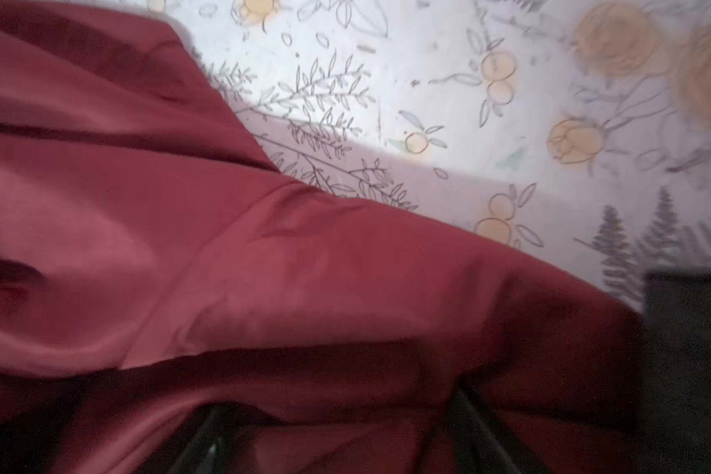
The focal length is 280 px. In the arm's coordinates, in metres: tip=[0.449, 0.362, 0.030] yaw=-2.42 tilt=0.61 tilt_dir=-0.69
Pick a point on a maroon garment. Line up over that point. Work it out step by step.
Maroon garment: at (140, 244)
Where the gripper would land: (338, 401)
Error right in the picture ~ -0.056 m
Error up in the picture ~ 0.048 m
Picture right, in the arm's axes = (cos(yaw), sin(yaw)) = (cos(-2.42), sin(-2.42)) = (-0.751, -0.661)
Picture up, in the arm's axes = (-sin(yaw), cos(yaw)) = (0.661, -0.751)
Move = error right * picture right + error up * picture up = -0.056 * (-0.751, -0.661) + 0.048 * (0.661, -0.751) = (0.074, 0.001) m
New position = tip + move = (0.449, 0.362) + (0.074, 0.001) = (0.523, 0.363) m
Distance to move = sqrt(0.074**2 + 0.001**2) = 0.074 m
Lined up before the move (within 0.02 m)? 0.074 >= 0.02, so no
